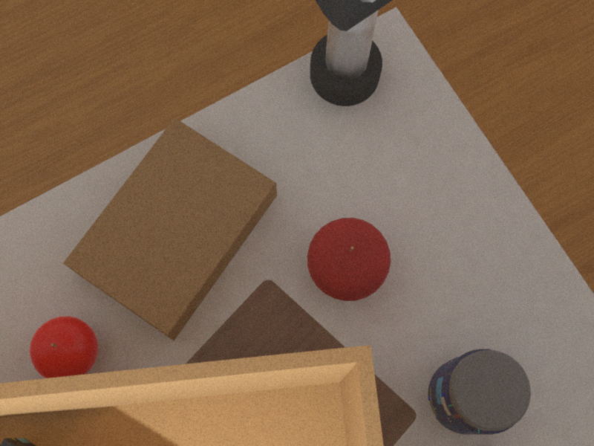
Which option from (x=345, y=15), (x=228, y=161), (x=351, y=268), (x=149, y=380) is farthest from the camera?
(x=228, y=161)

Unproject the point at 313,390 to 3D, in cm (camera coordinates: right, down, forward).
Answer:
(1.6, 16.2, 75.5)

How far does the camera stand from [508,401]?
649 millimetres

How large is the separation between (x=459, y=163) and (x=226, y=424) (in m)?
0.36

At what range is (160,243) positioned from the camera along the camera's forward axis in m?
0.75

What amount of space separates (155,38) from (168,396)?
4.200 ft

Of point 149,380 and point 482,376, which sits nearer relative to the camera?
point 149,380

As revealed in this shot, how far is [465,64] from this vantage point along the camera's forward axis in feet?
5.91

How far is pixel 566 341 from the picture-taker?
0.77 metres

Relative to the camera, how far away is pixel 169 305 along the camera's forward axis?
28.92 inches

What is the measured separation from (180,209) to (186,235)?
2.6 cm

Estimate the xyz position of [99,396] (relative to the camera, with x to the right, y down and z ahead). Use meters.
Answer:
(-0.155, 0.136, 0.610)

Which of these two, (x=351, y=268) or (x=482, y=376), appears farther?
(x=351, y=268)

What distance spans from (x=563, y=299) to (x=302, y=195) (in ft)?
0.93

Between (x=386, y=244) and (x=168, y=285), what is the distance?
210mm

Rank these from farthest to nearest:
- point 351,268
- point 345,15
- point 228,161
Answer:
point 228,161, point 351,268, point 345,15

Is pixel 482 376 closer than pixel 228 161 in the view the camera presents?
Yes

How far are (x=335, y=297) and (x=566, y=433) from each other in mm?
258

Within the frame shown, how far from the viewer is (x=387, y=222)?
80.3cm

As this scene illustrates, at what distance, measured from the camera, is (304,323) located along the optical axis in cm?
77.5

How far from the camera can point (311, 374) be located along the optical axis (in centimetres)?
61.4

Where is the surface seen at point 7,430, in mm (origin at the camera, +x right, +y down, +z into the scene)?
(-277, 198, 743)

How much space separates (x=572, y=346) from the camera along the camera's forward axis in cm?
77.0
